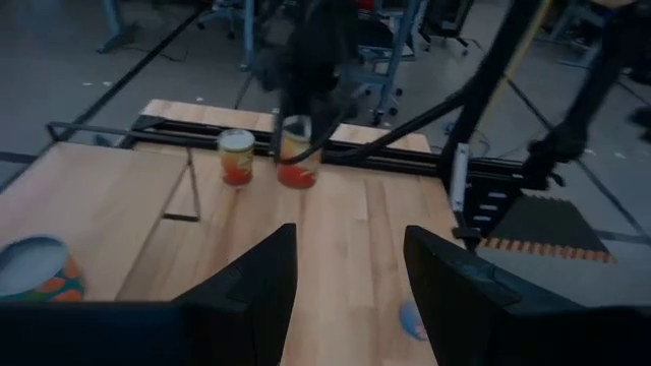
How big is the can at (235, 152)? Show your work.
Real size ≈ 11.6 cm
Edge pixels: (235, 129), (235, 185)
Size in pixels = 185 - 129 = 56 px
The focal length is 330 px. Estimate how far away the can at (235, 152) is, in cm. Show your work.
Distance = focal length × real size / size in pixels = 330 × 11.6 / 56 = 68.4 cm
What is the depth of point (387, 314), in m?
0.534
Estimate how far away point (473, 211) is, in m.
0.883
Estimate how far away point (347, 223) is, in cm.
66.9
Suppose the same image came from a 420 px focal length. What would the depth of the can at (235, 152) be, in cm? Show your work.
Distance = focal length × real size / size in pixels = 420 × 11.6 / 56 = 87.0 cm
